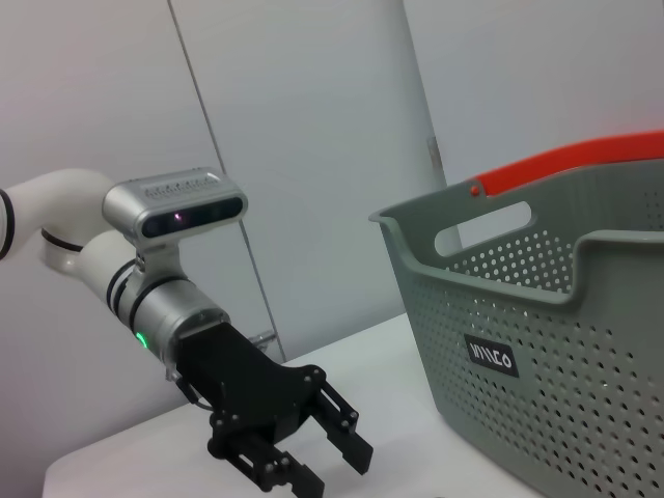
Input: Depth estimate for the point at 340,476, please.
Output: around 532 millimeters
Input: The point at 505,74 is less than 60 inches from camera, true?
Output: yes
